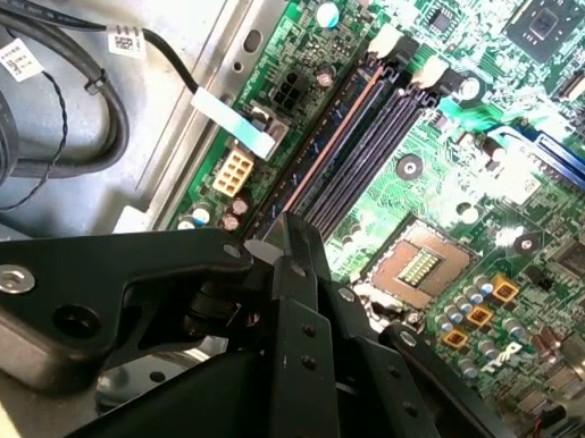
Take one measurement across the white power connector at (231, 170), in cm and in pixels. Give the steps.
Real size ≈ 1.1 cm
Endpoints: (223, 165), (246, 179)
Apparent size = sqrt((246 - 223)^2 + (179 - 165)^2) = 27 px
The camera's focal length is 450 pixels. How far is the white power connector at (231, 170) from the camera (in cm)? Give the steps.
Depth = focal length * real size / apparent size = 450 * 1.1 / 27 = 18.3 cm
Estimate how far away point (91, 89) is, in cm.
17.9
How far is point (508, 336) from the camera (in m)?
0.25
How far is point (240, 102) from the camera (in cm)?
18.5
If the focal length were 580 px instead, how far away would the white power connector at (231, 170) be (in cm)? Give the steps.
Depth = focal length * real size / apparent size = 580 * 1.1 / 27 = 23.6 cm
